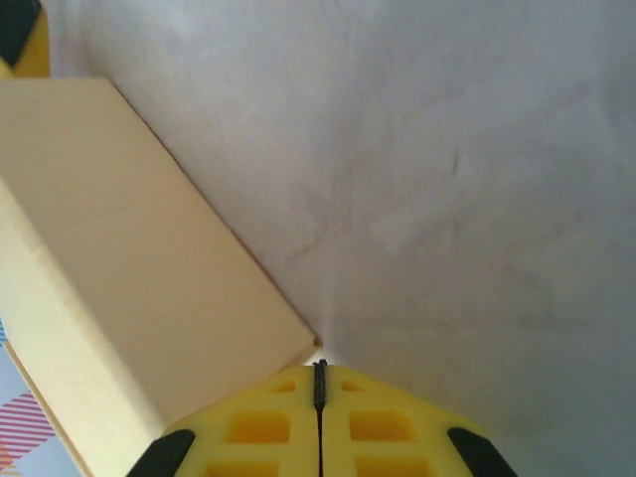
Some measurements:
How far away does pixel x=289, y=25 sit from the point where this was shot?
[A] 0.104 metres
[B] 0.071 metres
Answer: [B] 0.071 metres
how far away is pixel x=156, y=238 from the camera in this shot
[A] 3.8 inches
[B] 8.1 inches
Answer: [A] 3.8 inches
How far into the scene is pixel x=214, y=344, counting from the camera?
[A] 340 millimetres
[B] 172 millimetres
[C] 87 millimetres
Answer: [C] 87 millimetres
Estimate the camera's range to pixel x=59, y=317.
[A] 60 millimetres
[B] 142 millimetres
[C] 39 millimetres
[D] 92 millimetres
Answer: [D] 92 millimetres
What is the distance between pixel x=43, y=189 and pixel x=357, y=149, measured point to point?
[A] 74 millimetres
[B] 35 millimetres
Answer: [A] 74 millimetres
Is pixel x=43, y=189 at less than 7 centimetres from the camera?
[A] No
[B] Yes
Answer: [A] No
